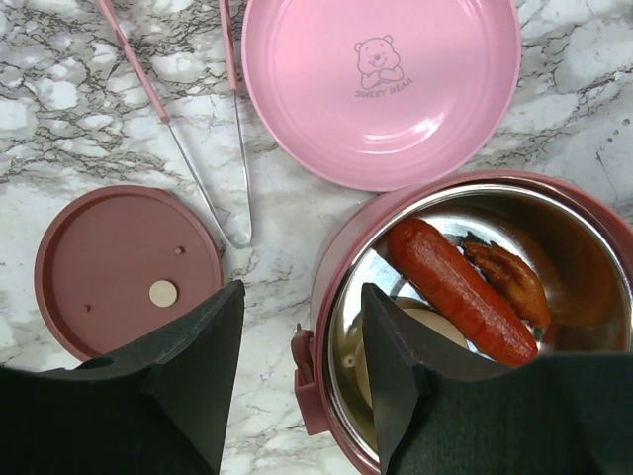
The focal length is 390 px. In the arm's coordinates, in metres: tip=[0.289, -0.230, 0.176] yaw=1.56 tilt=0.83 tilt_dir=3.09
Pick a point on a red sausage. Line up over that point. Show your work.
Red sausage: at (429, 261)
Spot straight below the gripper: (302, 257)
Error right in the picture ≈ 0.060 m
Error up in the picture ≈ 0.009 m
Picture right, in the arm's axes = (cos(yaw), sin(yaw)) = (cos(1.56), sin(1.56)) = (0.011, 1.000)
Picture up, in the arm's axes = (-sin(yaw), cos(yaw)) = (-1.000, 0.011)
Move = error right · picture right + error up · picture up = 0.060 · (0.011, 1.000) + 0.009 · (-1.000, 0.011) = (-0.008, 0.060) m
New position = tip + move = (0.289, -0.230) + (-0.008, 0.060) = (0.281, -0.170) m
Length of the move = √((-0.008)² + 0.060²) = 0.061 m
Lined up before the move (within 0.02 m)? 0.061 ≥ 0.02, so no
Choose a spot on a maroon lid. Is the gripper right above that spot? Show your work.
Maroon lid: at (129, 261)
Spot straight below the gripper: (302, 257)
Error right in the picture ≈ -0.134 m
Error up in the picture ≈ -0.002 m
Picture right, in the arm's axes = (cos(yaw), sin(yaw)) = (cos(1.56), sin(1.56)) = (0.011, 1.000)
Picture up, in the arm's axes = (-sin(yaw), cos(yaw)) = (-1.000, 0.011)
Move = error right · picture right + error up · picture up = -0.134 · (0.011, 1.000) + (-0.002) · (-1.000, 0.011) = (0.001, -0.134) m
New position = tip + move = (0.289, -0.230) + (0.001, -0.134) = (0.290, -0.364) m
Length of the move = √(0.001² + (-0.134)²) = 0.134 m
Lined up (within 0.02 m)? 0.134 ≥ 0.02, so no
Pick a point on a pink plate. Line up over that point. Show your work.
Pink plate: at (381, 93)
Spot straight below the gripper: (302, 257)
Error right in the picture ≈ 0.062 m
Error up in the picture ≈ 0.128 m
Picture right, in the arm's axes = (cos(yaw), sin(yaw)) = (cos(1.56), sin(1.56)) = (0.011, 1.000)
Picture up, in the arm's axes = (-sin(yaw), cos(yaw)) = (-1.000, 0.011)
Move = error right · picture right + error up · picture up = 0.062 · (0.011, 1.000) + 0.128 · (-1.000, 0.011) = (-0.127, 0.063) m
New position = tip + move = (0.289, -0.230) + (-0.127, 0.063) = (0.162, -0.167) m
Length of the move = √((-0.127)² + 0.063²) = 0.142 m
Lined up before the move (within 0.02 m)? 0.142 ≥ 0.02, so no
